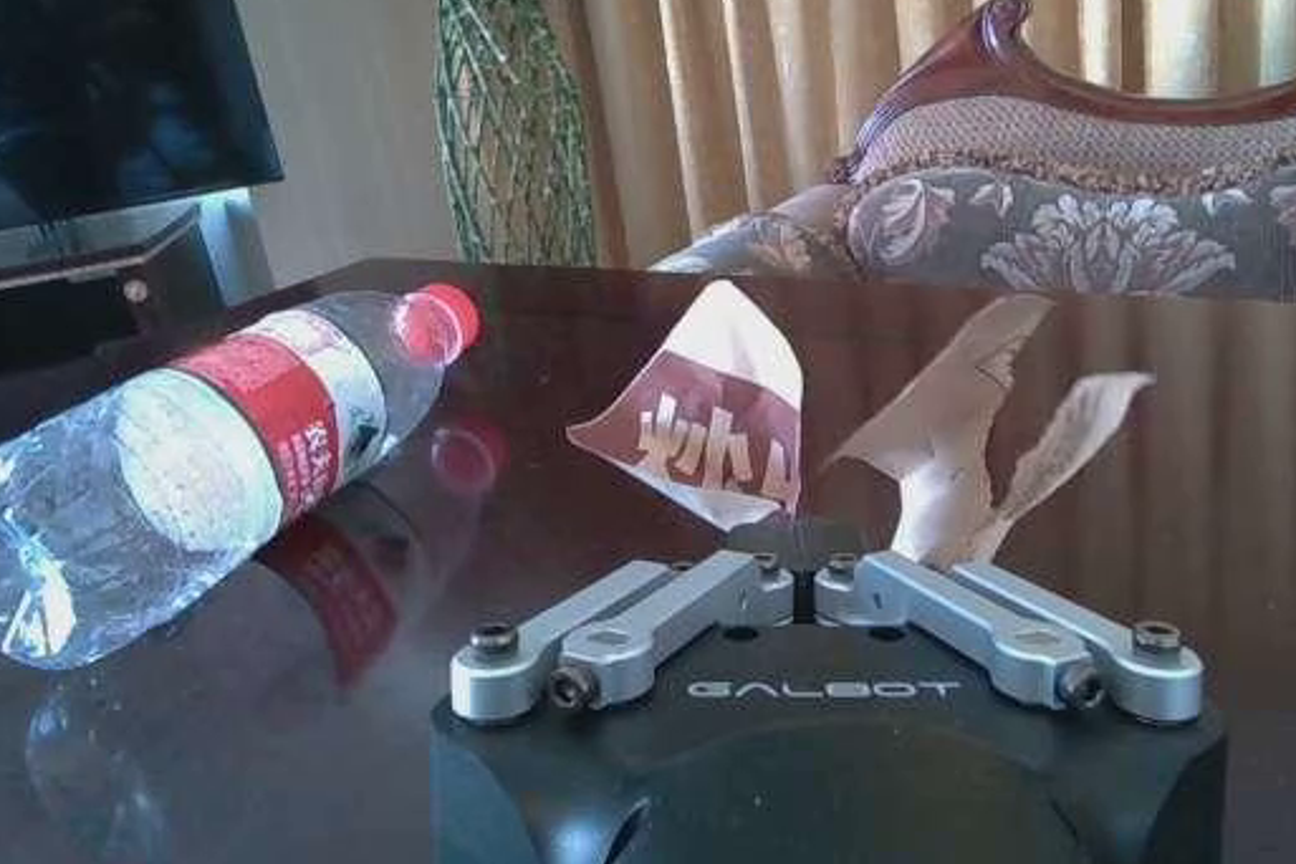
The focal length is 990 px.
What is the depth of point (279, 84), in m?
2.462
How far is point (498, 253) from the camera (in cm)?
212.4
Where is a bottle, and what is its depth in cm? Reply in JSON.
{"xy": [104, 519], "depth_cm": 25.8}
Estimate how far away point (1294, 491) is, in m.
0.265
